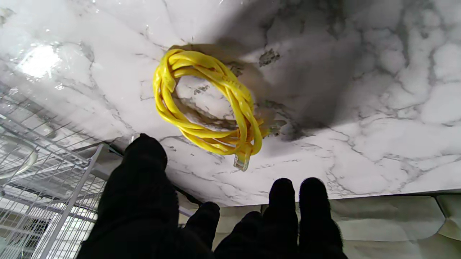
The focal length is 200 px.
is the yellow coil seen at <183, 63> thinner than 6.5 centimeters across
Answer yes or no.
no
